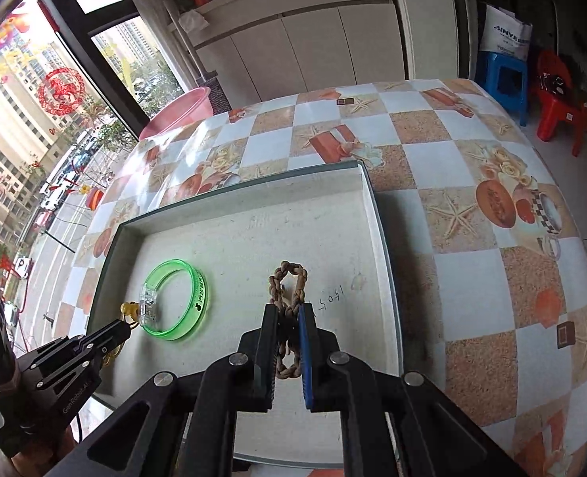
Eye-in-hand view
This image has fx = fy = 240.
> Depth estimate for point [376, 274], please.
6.6 inches.
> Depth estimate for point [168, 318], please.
7.7 inches.
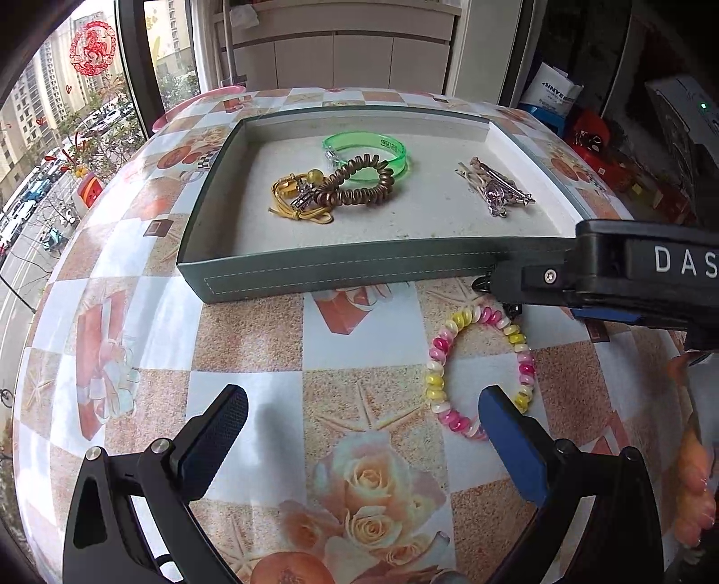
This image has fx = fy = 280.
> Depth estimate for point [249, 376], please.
5.0 inches.
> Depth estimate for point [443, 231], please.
7.1 inches.
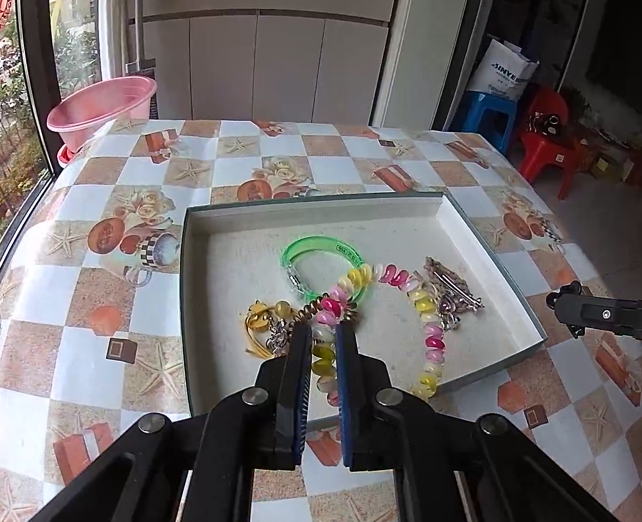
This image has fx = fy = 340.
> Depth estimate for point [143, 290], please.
10.5 inches.
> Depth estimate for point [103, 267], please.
10.6 inches.
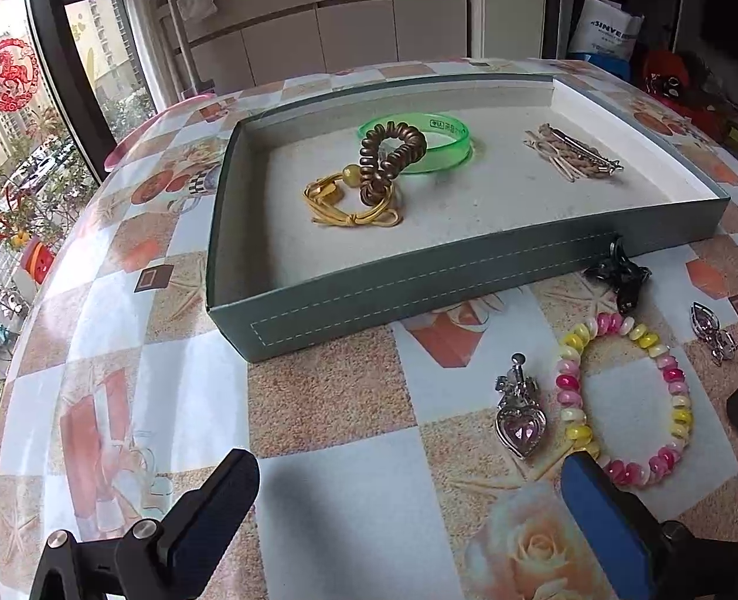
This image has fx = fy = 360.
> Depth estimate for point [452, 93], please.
10.8 inches.
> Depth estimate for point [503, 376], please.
4.9 inches.
